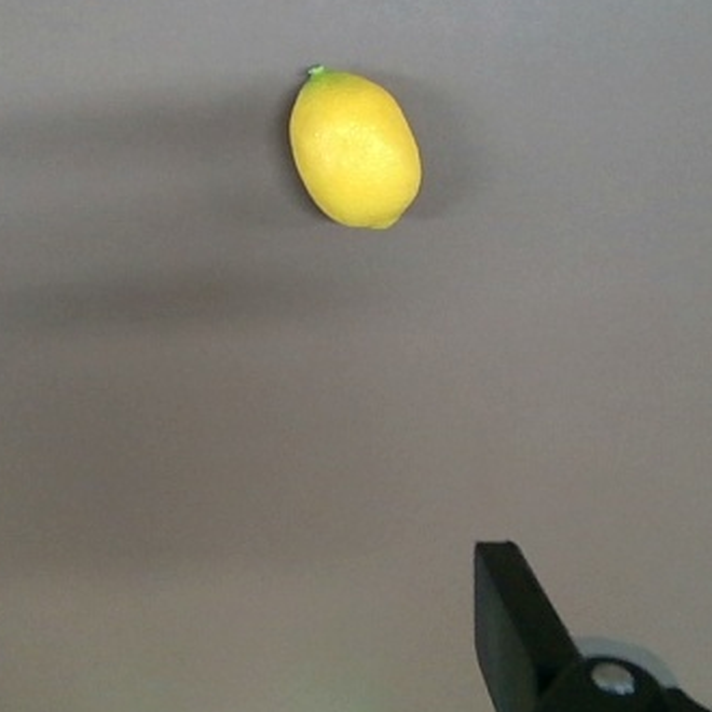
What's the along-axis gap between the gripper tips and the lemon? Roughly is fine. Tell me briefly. 0.27 m.
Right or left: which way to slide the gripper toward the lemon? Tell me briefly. The lemon? right.
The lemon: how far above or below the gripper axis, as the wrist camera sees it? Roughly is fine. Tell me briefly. Should be 0.08 m up.
